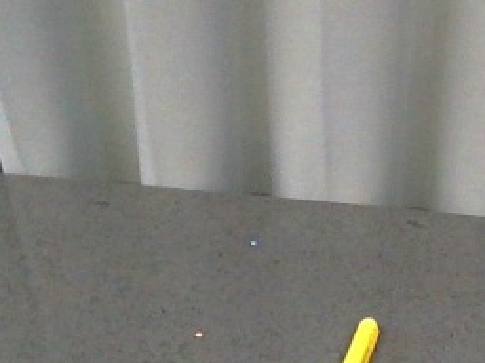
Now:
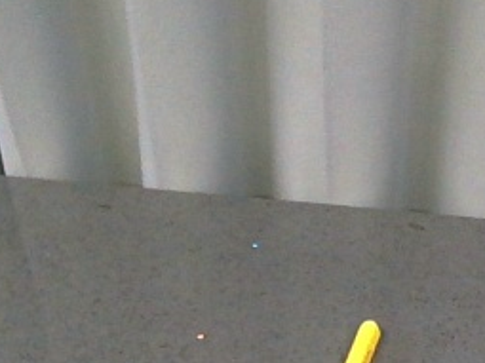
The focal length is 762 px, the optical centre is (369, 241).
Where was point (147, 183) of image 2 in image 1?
[145, 180]
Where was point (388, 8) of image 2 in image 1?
[387, 5]
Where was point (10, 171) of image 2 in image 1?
[7, 169]
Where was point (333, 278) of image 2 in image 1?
[332, 276]
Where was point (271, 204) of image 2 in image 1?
[269, 201]
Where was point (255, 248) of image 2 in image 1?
[254, 245]
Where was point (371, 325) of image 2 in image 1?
[370, 323]
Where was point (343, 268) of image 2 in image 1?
[342, 266]
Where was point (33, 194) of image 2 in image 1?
[30, 192]
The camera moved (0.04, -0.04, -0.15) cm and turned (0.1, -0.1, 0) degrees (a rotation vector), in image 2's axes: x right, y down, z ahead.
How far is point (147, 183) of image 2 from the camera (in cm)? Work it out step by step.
In image 1: (145, 180)
Lens distortion: small
Corrected for the turn = (145, 180) rotated by (-0.1, 0.1, 0) degrees = (146, 181)
Shift in y = 181 − 183 = -2 px, too small to triangulate
Depth ≈ 71.4 cm
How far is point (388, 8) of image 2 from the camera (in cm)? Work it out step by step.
In image 1: (387, 5)
Lens distortion: small
Corrected for the turn = (387, 5) rotated by (-0.1, 0.1, 0) degrees = (388, 6)
Shift in y = 6 − 8 = -2 px, too small to triangulate
Depth ≈ 60.4 cm
